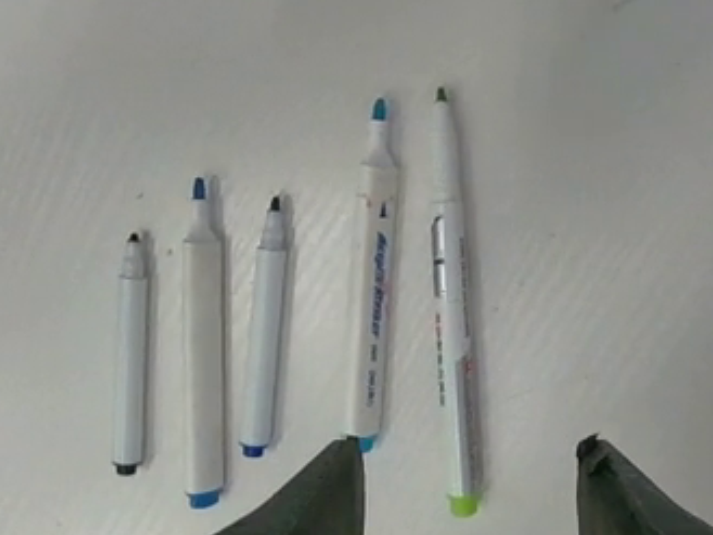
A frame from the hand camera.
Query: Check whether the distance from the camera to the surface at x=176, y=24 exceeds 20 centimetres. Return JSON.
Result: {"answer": true}
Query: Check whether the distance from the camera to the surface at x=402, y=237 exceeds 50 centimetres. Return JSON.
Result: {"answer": false}
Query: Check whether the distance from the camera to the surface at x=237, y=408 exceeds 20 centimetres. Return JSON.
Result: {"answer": true}
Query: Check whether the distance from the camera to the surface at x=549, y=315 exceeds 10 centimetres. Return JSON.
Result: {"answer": true}
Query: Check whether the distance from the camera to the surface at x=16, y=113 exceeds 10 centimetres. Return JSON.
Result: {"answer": true}
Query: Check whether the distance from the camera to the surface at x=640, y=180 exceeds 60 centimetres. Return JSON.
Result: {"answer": false}
